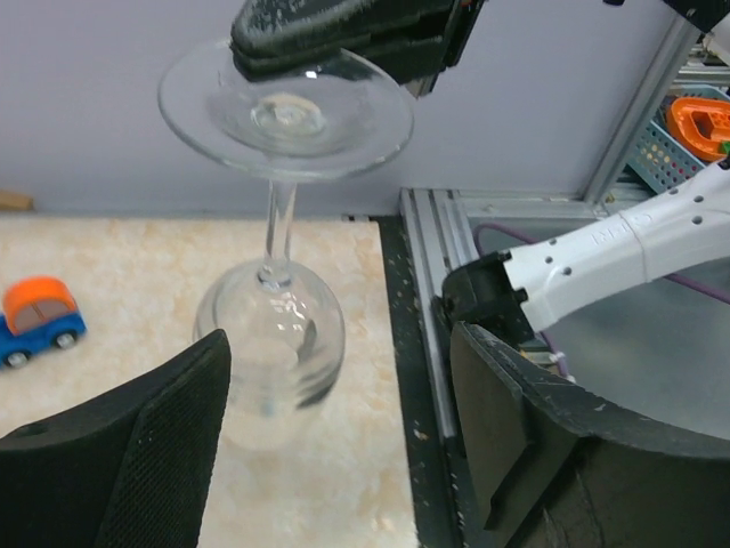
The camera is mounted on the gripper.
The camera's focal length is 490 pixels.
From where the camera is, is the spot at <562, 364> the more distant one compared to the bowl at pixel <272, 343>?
Yes
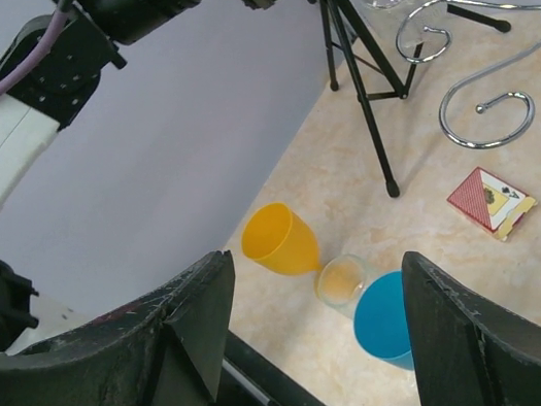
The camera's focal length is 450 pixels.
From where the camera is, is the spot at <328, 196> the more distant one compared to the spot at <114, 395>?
Yes
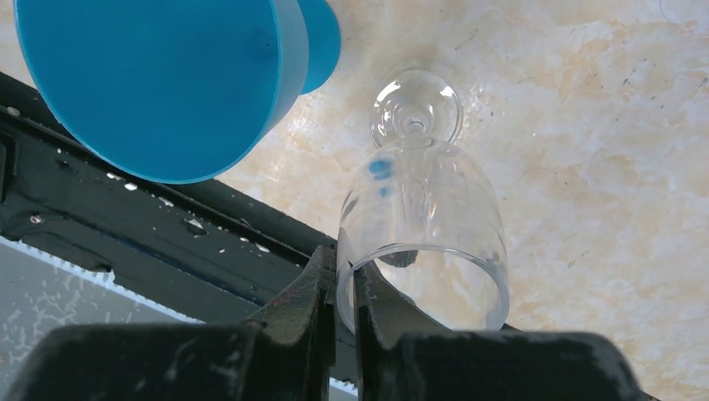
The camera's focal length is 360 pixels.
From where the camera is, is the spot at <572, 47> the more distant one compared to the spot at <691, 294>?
No
